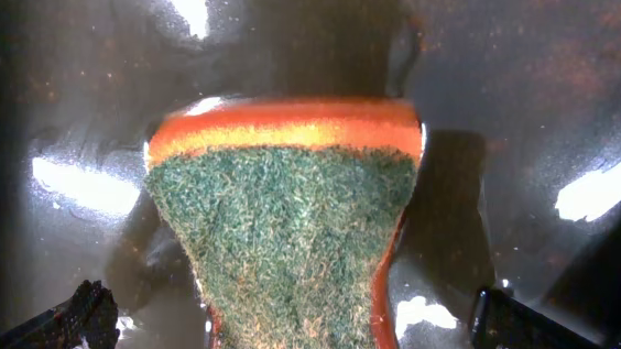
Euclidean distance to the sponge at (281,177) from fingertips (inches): 1.5
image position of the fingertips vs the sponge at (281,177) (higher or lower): lower
